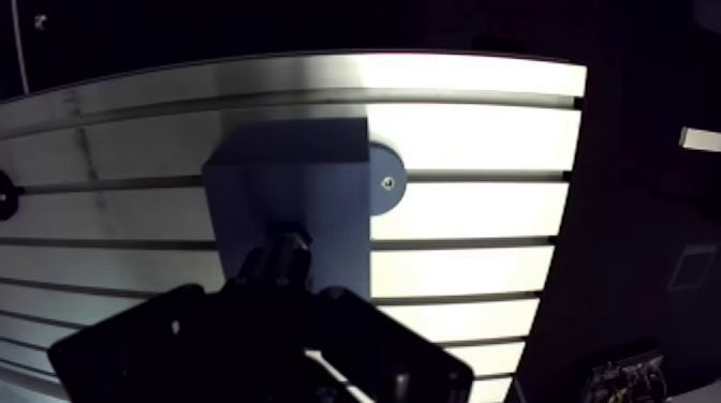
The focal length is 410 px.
From the lens, pixel (363, 295) is about 20.2 cm away.
The distance from the camera to pixel (521, 343) is 32.1 cm.
Of pixel (665, 176) and pixel (283, 260), the more distant from the viewpoint is pixel (665, 176).
